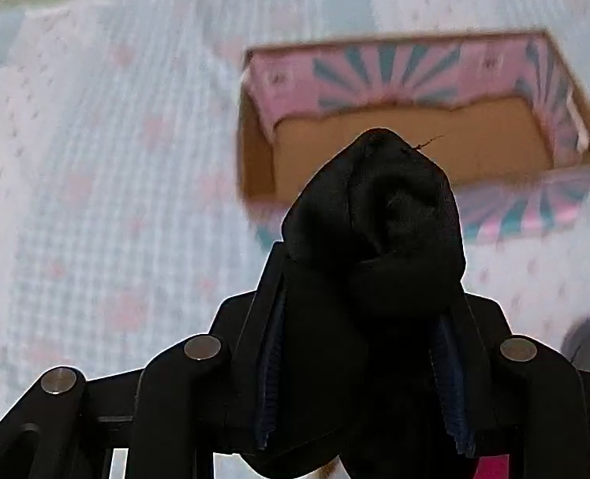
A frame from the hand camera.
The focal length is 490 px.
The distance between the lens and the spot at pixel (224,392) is 7.9 centimeters.
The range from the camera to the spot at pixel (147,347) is 43.8 centimeters.
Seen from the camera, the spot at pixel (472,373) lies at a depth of 7.6 centimeters.
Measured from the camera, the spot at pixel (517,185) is 35.9 centimeters away.
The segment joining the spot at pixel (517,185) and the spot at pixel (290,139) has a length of 25.0 centimeters.
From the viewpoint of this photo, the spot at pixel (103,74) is 61.2 centimeters away.
